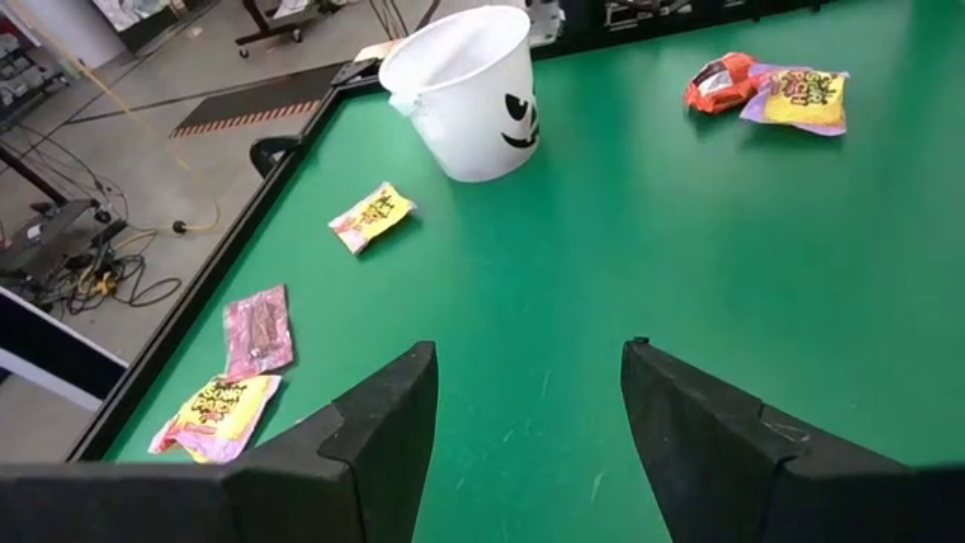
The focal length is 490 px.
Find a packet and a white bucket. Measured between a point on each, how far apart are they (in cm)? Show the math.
Packet: pixel (383, 208), depth: about 49.4 cm
White bucket: pixel (460, 53), depth: about 50.7 cm
Difference across the image: about 18.1 cm
Depth difference = 50.7 - 49.4 = 1.3 cm
Straight-line distance = sqrt(difference across the image^2 + depth difference^2) = sqrt(18.1^2 + 1.3^2) = 18.1 cm
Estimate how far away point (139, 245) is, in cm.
250.8
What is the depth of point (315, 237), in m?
0.519
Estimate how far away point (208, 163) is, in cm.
286.9
